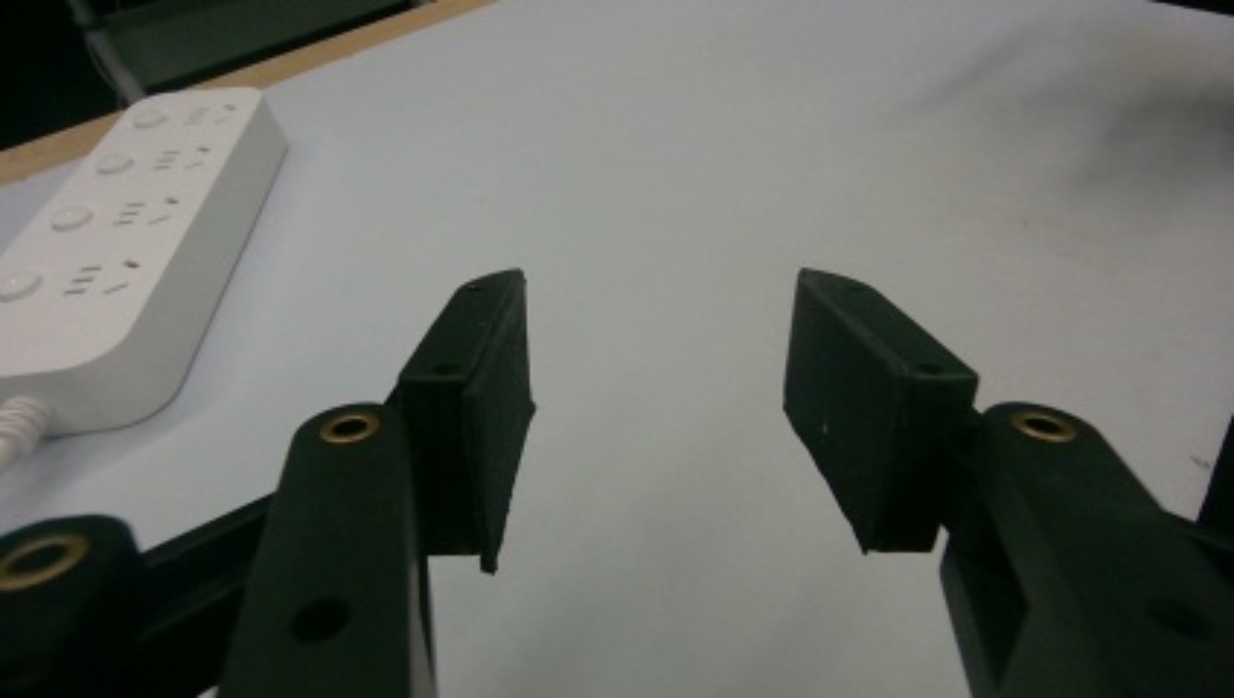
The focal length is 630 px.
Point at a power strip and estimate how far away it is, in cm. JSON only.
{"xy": [117, 266], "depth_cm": 23.3}
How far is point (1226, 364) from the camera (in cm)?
21.7
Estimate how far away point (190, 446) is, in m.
0.214
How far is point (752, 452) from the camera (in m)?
0.202
